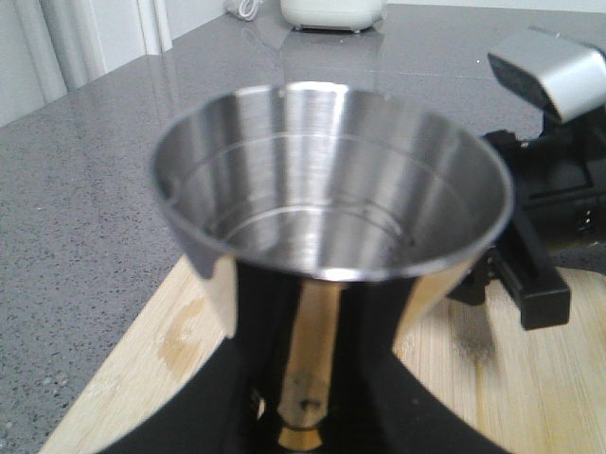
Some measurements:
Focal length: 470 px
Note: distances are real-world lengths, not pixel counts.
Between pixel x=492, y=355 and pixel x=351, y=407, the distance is 20 centimetres.
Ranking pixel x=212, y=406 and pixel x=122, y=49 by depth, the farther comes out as pixel x=122, y=49.
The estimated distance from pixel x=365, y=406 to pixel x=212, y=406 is 2 centimetres.
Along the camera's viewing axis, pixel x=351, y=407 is 7 centimetres out.
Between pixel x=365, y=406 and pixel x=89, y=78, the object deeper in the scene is pixel x=89, y=78.
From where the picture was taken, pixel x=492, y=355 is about 25 centimetres away.
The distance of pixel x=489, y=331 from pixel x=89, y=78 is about 65 centimetres.
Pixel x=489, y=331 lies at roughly 26 centimetres from the camera.
